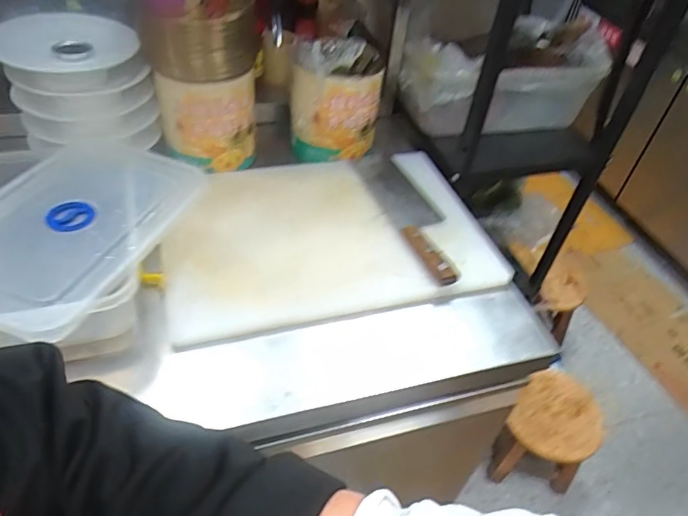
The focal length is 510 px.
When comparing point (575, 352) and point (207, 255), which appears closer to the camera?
point (207, 255)

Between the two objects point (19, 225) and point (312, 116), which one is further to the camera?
point (312, 116)

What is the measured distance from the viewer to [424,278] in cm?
71.4

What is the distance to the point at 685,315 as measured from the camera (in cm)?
184.4

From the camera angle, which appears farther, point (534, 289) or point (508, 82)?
point (534, 289)

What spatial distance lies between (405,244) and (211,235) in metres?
0.28

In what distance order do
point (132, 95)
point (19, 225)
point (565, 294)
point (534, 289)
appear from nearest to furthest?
1. point (19, 225)
2. point (132, 95)
3. point (534, 289)
4. point (565, 294)

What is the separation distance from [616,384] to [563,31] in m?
1.13

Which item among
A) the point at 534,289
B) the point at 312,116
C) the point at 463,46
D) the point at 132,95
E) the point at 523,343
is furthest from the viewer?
the point at 534,289

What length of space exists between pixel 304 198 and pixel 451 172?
0.28 metres

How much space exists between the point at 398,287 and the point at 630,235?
1.82m

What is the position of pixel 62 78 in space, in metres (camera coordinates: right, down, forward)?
(-0.402, -0.257, 0.731)

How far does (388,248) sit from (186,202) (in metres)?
0.28

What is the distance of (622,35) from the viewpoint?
2.961 feet

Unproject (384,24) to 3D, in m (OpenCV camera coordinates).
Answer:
(0.081, -0.468, 1.026)

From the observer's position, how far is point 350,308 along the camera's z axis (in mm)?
693

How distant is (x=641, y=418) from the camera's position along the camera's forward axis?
1.56 m

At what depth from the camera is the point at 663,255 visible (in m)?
2.11

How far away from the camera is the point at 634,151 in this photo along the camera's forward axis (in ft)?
6.40

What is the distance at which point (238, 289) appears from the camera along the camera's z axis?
0.69 metres

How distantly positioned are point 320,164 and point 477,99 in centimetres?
28.0

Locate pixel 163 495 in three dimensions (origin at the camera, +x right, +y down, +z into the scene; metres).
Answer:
(-0.090, 0.118, 0.255)

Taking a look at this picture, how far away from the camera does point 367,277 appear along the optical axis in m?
0.71
